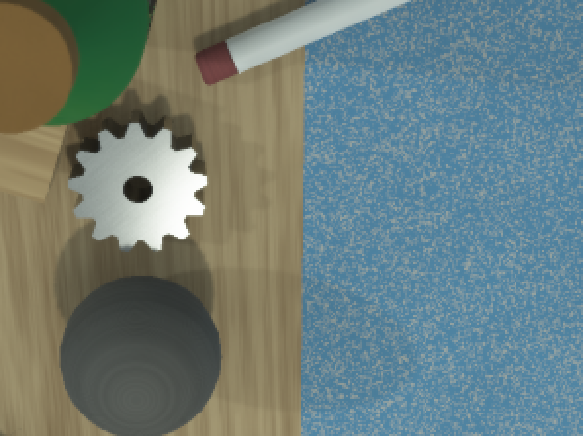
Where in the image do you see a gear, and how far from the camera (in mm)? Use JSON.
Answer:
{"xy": [128, 200], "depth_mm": 392}

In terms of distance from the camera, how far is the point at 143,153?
0.385 meters

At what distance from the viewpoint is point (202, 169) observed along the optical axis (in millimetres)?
398

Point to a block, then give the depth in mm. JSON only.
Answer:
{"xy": [10, 159], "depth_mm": 361}

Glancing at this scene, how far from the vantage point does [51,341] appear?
1.420 ft

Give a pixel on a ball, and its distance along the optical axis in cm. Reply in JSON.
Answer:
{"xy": [139, 356], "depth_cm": 36.9}

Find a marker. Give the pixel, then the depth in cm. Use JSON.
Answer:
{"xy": [349, 6], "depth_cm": 37.5}

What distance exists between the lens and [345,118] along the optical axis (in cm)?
40.6
